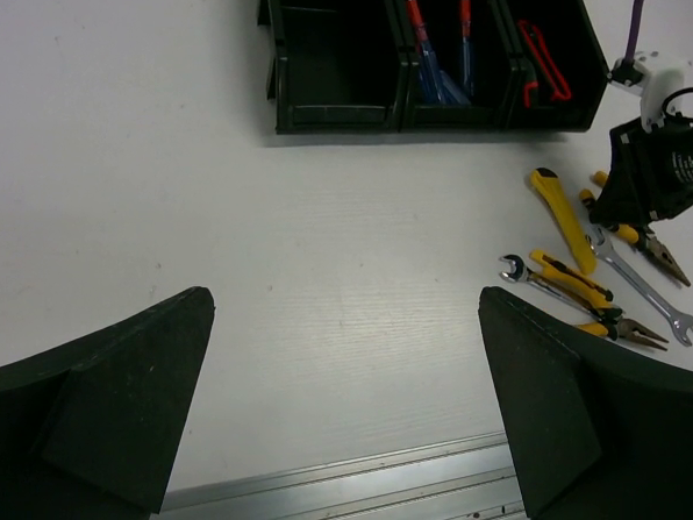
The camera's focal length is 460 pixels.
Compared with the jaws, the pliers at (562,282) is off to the right.
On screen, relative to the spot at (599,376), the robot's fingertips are higher.
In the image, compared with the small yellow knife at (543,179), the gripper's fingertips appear lower.
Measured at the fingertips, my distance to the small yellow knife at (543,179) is 41 centimetres.
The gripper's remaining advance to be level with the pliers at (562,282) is 18 centimetres.
